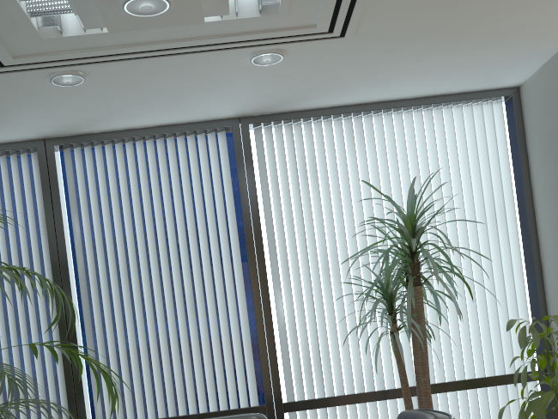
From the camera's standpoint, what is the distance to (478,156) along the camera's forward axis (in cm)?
622

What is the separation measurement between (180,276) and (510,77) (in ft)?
9.72

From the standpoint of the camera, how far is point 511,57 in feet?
18.0

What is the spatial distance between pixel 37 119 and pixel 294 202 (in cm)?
202

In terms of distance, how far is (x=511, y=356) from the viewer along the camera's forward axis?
19.6ft

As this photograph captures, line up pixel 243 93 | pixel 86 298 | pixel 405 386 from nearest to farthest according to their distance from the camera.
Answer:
pixel 405 386 → pixel 243 93 → pixel 86 298

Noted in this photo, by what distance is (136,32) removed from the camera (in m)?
4.27

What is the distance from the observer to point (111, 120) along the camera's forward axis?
5.77m

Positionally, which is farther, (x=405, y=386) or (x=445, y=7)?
(x=405, y=386)

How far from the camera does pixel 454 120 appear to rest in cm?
631

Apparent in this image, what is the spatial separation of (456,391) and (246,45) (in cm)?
310

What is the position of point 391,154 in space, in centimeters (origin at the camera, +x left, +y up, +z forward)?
(-90, 43, 623)

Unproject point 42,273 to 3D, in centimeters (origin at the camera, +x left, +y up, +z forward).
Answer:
(187, -50, 598)

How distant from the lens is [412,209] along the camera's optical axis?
16.5ft

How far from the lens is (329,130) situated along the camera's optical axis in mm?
6222

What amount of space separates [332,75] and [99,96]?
62.4 inches

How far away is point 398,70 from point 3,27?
105 inches

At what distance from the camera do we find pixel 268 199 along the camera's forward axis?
6101 millimetres

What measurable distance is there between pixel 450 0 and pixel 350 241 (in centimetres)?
222

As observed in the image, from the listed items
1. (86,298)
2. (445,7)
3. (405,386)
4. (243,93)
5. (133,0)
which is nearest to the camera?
(133,0)

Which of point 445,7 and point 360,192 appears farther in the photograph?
point 360,192

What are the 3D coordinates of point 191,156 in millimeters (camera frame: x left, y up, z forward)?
(692, 410, 6151)

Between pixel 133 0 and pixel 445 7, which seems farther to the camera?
pixel 445 7
